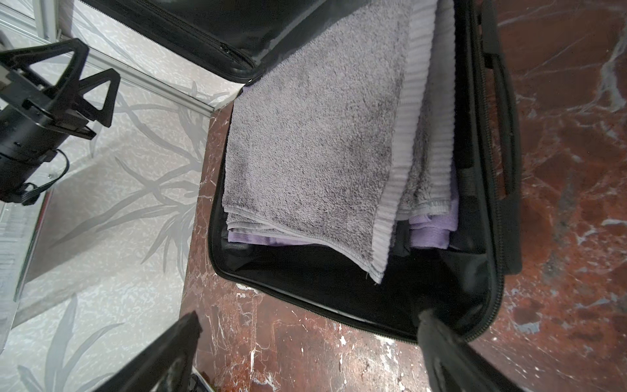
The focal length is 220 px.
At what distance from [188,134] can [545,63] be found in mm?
864

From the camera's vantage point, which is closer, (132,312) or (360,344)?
(360,344)

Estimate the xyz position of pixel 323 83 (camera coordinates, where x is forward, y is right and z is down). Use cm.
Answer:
(23.6, 1.9, -11.4)

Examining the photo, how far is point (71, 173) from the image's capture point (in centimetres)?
57.8

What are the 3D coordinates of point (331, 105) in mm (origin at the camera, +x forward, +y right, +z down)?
(229, 27, -89)

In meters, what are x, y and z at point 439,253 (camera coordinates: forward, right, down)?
(0.217, 0.132, 0.051)

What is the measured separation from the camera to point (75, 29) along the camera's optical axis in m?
0.526

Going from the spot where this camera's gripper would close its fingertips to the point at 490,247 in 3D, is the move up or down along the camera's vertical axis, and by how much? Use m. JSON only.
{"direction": "up", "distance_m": 0.019}

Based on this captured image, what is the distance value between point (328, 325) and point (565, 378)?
23.8cm

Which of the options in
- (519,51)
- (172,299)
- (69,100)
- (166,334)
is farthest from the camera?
(172,299)

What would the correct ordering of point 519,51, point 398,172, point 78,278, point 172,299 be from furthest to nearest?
point 172,299 → point 78,278 → point 519,51 → point 398,172

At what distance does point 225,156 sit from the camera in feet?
1.288

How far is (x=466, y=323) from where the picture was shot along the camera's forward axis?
154 mm

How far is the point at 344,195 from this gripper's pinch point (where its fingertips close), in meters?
0.137

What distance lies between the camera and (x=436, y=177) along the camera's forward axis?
0.612 ft

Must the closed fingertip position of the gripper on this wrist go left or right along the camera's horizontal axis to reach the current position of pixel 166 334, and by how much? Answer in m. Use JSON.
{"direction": "left", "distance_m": 0.049}

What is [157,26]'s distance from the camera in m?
0.327

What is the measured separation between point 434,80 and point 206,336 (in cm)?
67.3

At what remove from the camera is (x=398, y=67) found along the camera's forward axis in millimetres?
178

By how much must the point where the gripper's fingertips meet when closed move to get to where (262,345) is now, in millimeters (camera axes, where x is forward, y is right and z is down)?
(326, -80, 213)

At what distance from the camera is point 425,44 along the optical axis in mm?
162

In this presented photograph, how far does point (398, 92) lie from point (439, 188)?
0.082 meters

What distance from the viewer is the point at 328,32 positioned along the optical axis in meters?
0.221

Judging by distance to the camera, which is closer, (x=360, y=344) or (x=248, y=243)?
(x=360, y=344)

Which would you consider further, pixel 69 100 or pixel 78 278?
pixel 78 278

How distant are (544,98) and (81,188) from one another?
35.96 inches

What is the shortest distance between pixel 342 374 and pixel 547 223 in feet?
0.938
